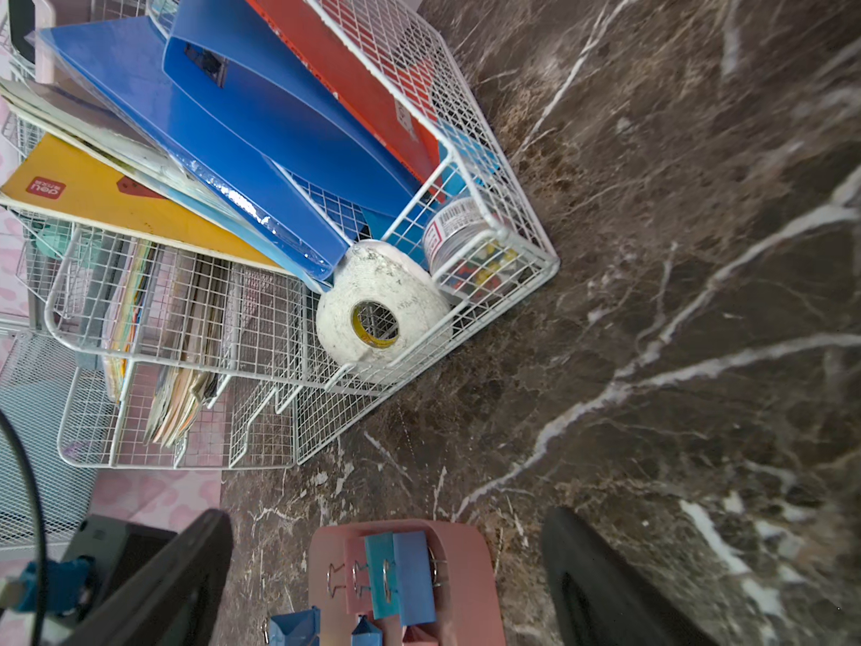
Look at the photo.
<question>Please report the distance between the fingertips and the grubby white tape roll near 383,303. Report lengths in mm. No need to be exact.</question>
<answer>186 mm</answer>
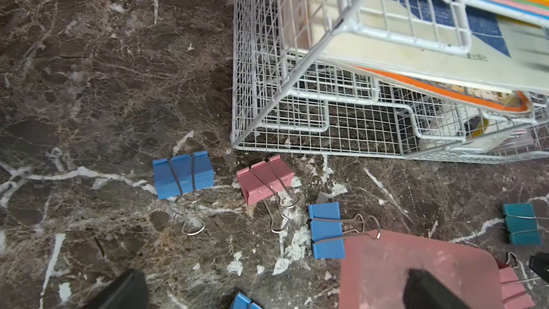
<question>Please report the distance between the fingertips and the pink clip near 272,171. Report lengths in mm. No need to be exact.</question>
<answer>180 mm</answer>
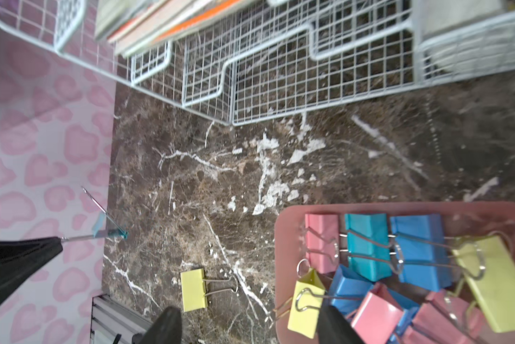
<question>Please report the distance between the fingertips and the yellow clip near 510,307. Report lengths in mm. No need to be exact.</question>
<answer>167 mm</answer>
